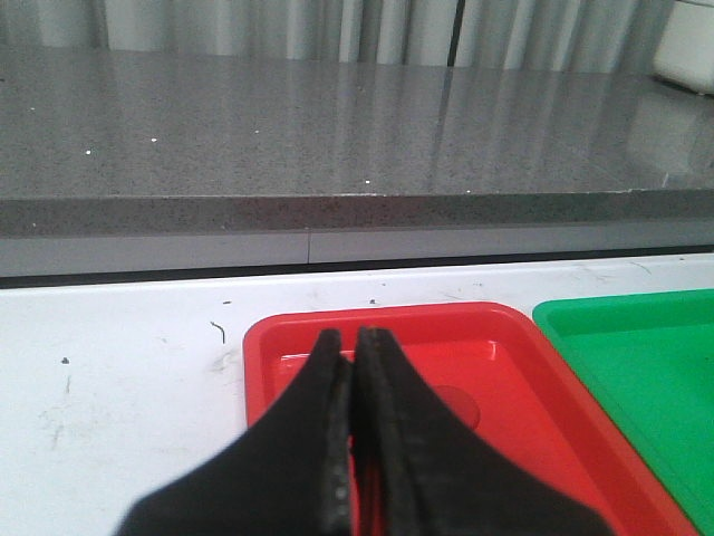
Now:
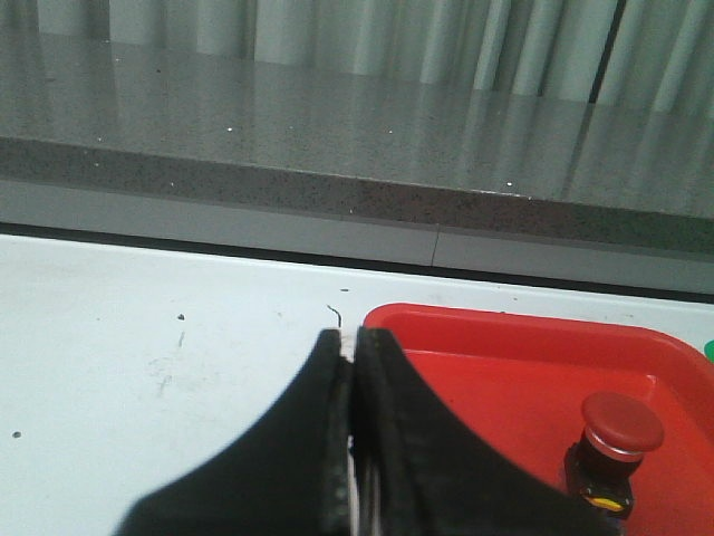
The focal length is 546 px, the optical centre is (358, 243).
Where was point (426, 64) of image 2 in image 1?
[290, 40]
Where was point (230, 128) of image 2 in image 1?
[88, 151]
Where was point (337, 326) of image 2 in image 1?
[222, 343]
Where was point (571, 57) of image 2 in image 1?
[427, 23]
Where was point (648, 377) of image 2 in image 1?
[490, 343]
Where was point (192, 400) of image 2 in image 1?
[86, 446]
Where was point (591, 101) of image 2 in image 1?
[450, 64]
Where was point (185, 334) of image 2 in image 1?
[71, 378]
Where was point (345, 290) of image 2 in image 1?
[227, 303]
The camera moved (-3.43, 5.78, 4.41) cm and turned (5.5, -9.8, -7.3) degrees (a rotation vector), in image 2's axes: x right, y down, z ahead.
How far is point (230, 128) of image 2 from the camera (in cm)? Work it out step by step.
Match in image 1: (88, 151)
Lens distortion: small
With the camera's turn undone = (88, 151) rotated by (-5.5, 9.8, 7.3) degrees = (208, 183)
Disparity in y = 183 - 128 = 55 px
Pixels from centre = 183 - 243 = -60 px
Depth = (focal length * move down - pixels from centre * move ahead) / disparity = (546 * 5.78 - (-60) * 4.41) / 55 = (3155.88 - (-264.6)) / 55 = 3420.48 / 55 = 62.2 cm
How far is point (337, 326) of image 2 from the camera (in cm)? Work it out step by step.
Match in image 1: (222, 343)
Lens distortion: small
With the camera's turn undone = (222, 343) rotated by (-5.5, 9.8, 7.3) degrees = (301, 382)
Disparity in y = 382 - 326 = 56 px
Pixels from centre = 382 - 243 = 139 px
Depth = (focal length * move down - pixels from centre * move ahead) / disparity = (546 * 5.78 - 139 * 4.41) / 56 = (3155.88 - 612.99) / 56 = 2542.89 / 56 = 45.4 cm
